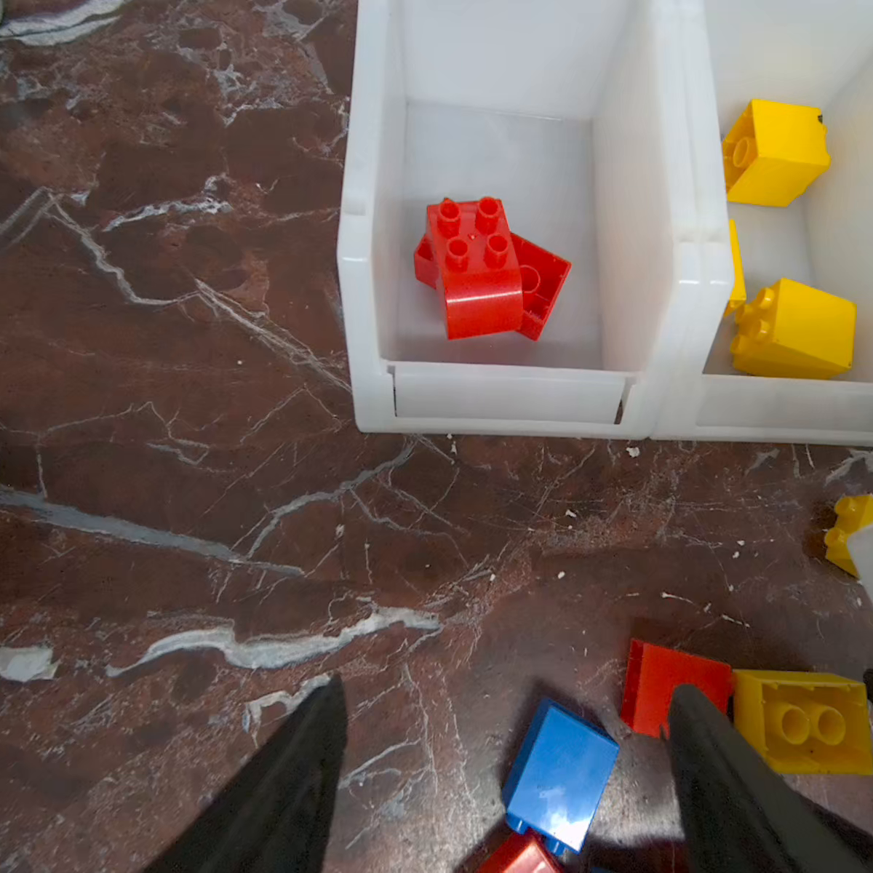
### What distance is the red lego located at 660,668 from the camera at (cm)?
20.2 cm

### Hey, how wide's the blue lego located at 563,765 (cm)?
3.5 cm

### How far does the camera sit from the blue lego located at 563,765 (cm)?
19.0 cm

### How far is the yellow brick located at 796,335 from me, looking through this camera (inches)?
8.7 in

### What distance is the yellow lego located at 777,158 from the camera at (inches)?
9.5 in

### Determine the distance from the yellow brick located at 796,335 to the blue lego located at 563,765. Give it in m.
0.196 m

